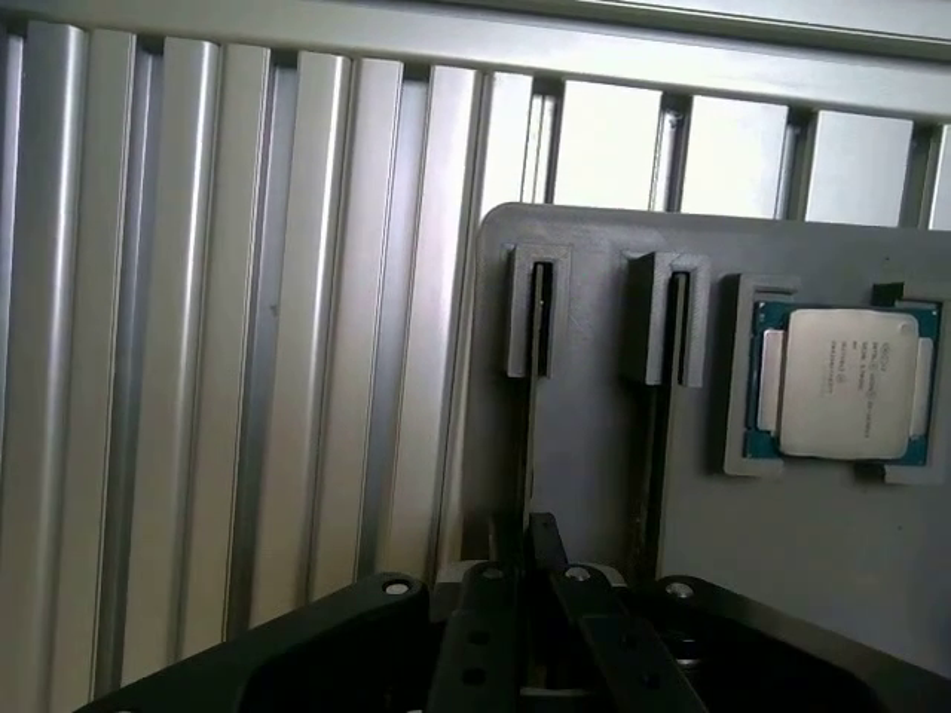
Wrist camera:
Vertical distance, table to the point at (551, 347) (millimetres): 28
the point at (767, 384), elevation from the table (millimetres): 19
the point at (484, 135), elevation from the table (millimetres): 0
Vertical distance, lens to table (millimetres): 181
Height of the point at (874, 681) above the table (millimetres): 109
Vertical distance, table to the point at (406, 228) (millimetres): 0
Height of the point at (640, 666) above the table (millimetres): 107
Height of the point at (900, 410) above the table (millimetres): 20
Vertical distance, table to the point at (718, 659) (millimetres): 90
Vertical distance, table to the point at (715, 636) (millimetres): 90
